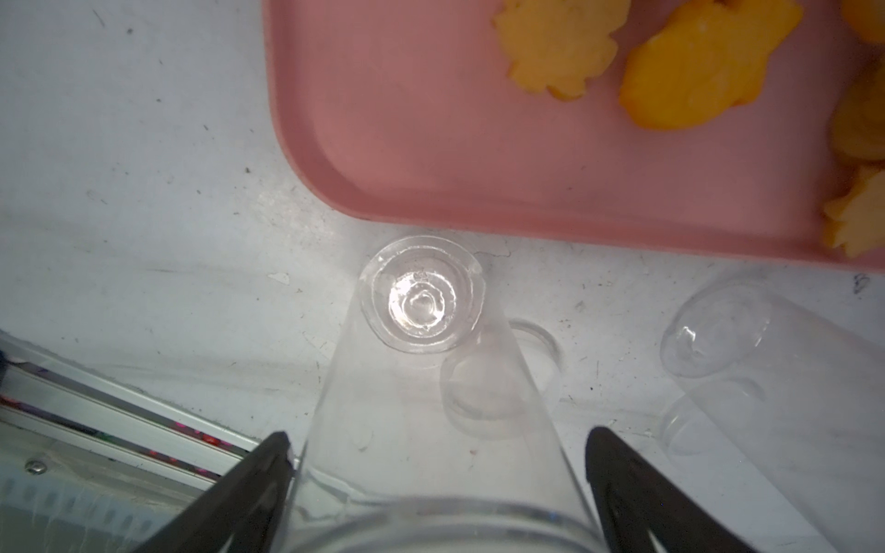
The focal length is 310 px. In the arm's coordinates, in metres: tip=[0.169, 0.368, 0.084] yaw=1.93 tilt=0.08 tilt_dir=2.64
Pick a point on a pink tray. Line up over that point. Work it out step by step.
Pink tray: pixel (431, 158)
Spot straight below the gripper: (431, 326)
Offset right in the picture: about 0.000 m
Offset up in the picture: about 0.073 m
Picture right, in the arm's axes = (cos(yaw), sin(yaw)) = (cos(1.93), sin(1.93)) = (-0.352, 0.936)
Picture up, in the arm's axes = (-sin(yaw), cos(yaw)) = (-0.936, -0.352)
Move = offset right * picture right + offset up * picture up = 0.000 * (-0.352, 0.936) + 0.073 * (-0.936, -0.352) = (-0.068, -0.026) m
Target = tip + move = (0.169, 0.368) + (-0.068, -0.026) = (0.101, 0.342) m
Length of the move = sqrt((-0.068)^2 + (-0.026)^2) = 0.073 m
Lined up already (within 0.02 m)? 0.073 >= 0.02, so no
